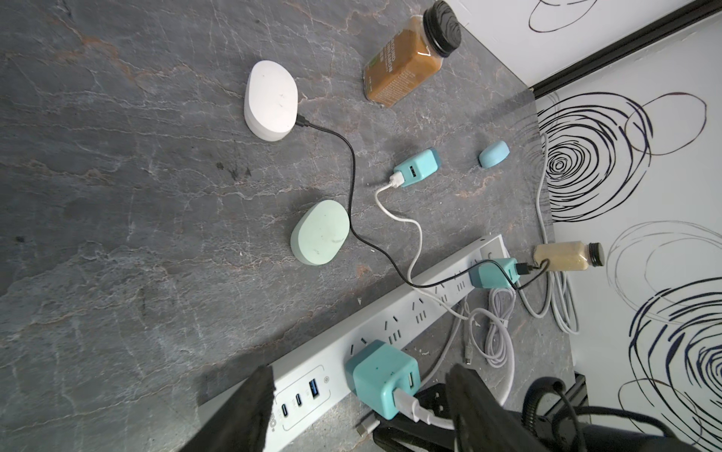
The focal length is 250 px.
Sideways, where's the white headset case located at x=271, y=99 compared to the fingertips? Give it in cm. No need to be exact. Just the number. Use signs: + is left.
7
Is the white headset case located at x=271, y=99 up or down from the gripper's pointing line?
up
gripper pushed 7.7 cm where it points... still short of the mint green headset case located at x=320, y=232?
Yes.
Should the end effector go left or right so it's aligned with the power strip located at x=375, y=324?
right
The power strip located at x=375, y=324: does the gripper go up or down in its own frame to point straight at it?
down
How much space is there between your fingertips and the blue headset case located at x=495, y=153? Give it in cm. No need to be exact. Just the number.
44
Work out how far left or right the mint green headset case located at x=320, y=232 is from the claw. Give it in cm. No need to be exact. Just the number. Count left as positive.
3
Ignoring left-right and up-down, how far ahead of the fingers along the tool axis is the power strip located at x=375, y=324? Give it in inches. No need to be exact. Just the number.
4
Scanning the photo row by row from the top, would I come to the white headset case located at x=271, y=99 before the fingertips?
Yes.
